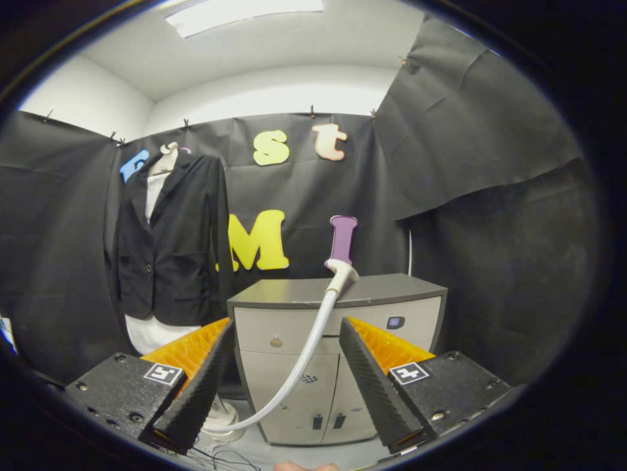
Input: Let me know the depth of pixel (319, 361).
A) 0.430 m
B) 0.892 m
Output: A
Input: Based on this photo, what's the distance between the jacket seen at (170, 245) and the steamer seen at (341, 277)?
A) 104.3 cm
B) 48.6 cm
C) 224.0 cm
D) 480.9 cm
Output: B
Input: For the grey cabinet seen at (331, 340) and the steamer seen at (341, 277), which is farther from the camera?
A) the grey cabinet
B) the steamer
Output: B
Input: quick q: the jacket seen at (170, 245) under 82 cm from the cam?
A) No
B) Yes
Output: B
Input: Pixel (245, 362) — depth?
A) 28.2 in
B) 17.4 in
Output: B
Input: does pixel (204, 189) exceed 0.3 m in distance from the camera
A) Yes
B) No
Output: A
